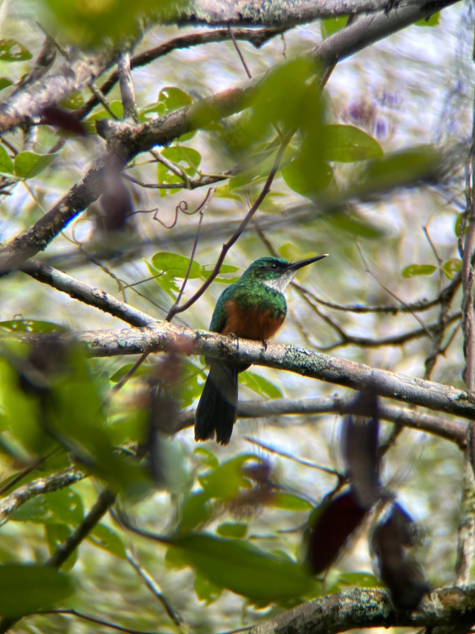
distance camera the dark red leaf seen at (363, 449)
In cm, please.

58.5 cm

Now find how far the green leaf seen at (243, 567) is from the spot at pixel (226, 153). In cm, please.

26.5 cm

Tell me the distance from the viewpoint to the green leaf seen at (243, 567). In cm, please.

57.4 cm

